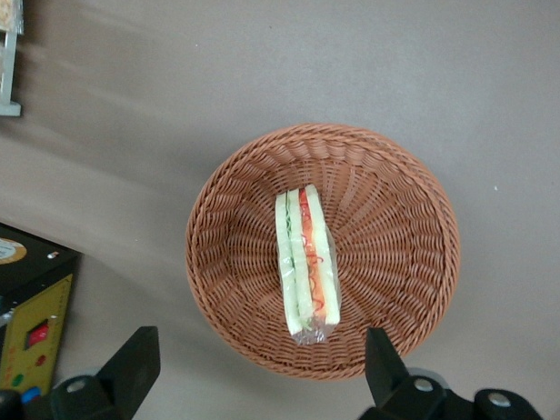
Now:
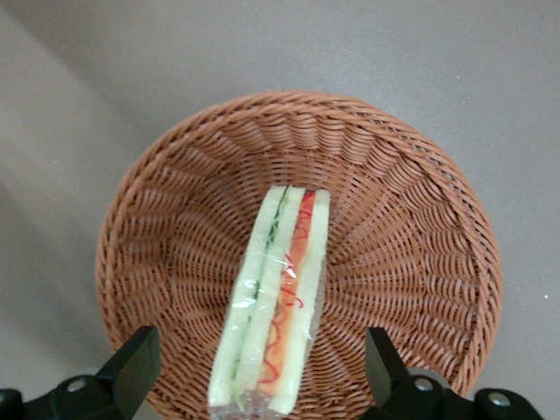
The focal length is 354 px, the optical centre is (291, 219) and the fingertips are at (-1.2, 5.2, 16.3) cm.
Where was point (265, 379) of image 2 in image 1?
[317, 308]
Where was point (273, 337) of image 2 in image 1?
[312, 285]
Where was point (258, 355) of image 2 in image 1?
[307, 298]
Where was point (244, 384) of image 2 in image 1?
[306, 315]
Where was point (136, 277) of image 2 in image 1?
[218, 289]
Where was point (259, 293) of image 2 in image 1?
[294, 263]
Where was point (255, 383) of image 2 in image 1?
[312, 313]
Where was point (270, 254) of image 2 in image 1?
[292, 238]
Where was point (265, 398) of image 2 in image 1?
[321, 319]
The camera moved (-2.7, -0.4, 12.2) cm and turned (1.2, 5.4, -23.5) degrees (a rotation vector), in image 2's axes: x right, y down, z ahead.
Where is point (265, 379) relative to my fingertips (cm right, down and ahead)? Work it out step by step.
Match in image 1: (317, 308)
Lens distortion: small
Without the rotation = (317, 308) rotated by (-1.2, -5.4, 23.5) degrees = (245, 312)
Shift in y = 312 - 379 = -67 px
Pixels from centre = 312 - 219 = 93 px
Depth = (focal length * move down - pixels from centre * move ahead) / shift = (354 * (-0.4) - 93 * 12.2) / (-67) = (-141.6 - 1134.6) / (-67) = -1276.2 / (-67) = 19.0 cm
Right of the camera = (x - centre x) * depth / focal length = (265 - 291) * 19.0 / 354 = -1.4 cm
Down from the camera = (y - centre y) * depth / focal length = (379 - 219) * 19.0 / 354 = 8.6 cm
From the fingertips = (right, down, depth) - fingertips = (-1.4, 8.6, 19.0) - (-1.2, 5.2, 16.3) = (-0.2, 3.4, 2.7) cm
If I closed now, would that point be between the fingertips? no
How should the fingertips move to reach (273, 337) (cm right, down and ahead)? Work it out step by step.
Match in image 1: (312, 285)
Lens distortion: small
Without the rotation = (312, 285) rotated by (-1.2, -5.4, 23.5) degrees = (250, 289)
Shift in y = 289 - 337 = -48 px
Pixels from centre = 289 - 219 = 70 px
Depth = (focal length * move down - pixels from centre * move ahead) / shift = (354 * (-0.4) - 70 * 12.2) / (-48) = (-141.6 - 854) / (-48) = -995.6 / (-48) = 20.7 cm
Right of the camera = (x - centre x) * depth / focal length = (273 - 291) * 20.7 / 354 = -1.1 cm
Down from the camera = (y - centre y) * depth / focal length = (337 - 219) * 20.7 / 354 = 6.9 cm
From the fingertips = (right, down, depth) - fingertips = (-1.1, 6.9, 20.7) - (-1.2, 5.2, 16.3) = (0.1, 1.7, 4.4) cm
If I closed now, would that point be between the fingertips? no
